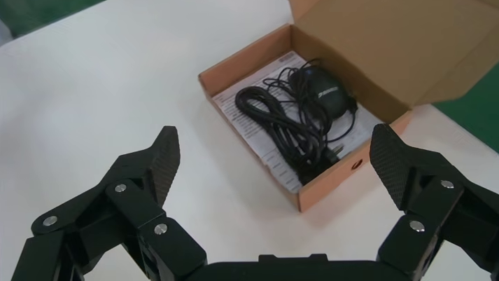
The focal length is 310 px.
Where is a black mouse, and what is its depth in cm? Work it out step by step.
Location: (312, 80)
Endpoints: (297, 70), (347, 109)
Span in the image = sqrt((347 - 297)^2 + (109 - 70)^2) = 63 px
Physical span: about 9.0 cm
Depth = focal length * physical span / span in the image = 310 * 9.0 / 63 = 44.3 cm
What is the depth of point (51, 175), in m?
0.443
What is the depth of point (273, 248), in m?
0.344
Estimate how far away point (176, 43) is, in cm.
56.9
